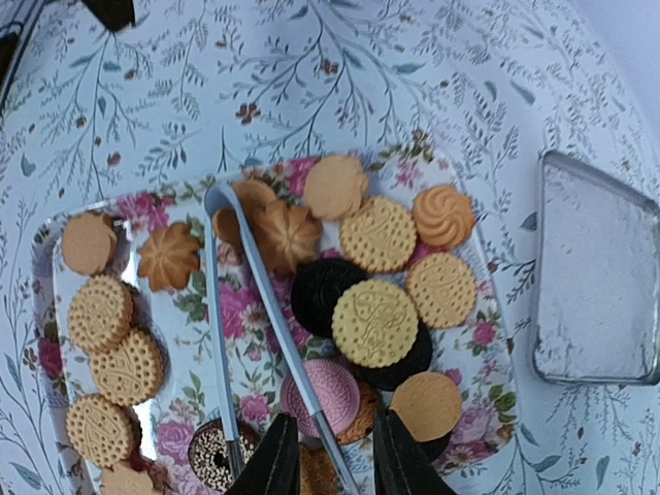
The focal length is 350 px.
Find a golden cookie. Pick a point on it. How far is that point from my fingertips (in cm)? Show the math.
Where the fingertips would meet: pixel (336, 425), depth ≈ 9.3 cm
Golden cookie: pixel (440, 286), depth ≈ 20.4 cm
Forward = object depth − fingertip depth = 20.4 − 9.3 = 11.1 cm
Right of the fingertips ≈ 6.4 cm
Down from the fingertips ≈ -2.8 cm
Straight-line distance = √(forward² + right² + down²) = √(11.1² + 6.4² + (-2.8)²) = 13.1 cm
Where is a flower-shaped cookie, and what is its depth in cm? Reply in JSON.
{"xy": [170, 258], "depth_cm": 19.0}
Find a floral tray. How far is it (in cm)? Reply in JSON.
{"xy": [470, 353], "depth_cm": 20.8}
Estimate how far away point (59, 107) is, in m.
0.221
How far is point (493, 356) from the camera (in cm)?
20.3
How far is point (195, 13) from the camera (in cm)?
25.7
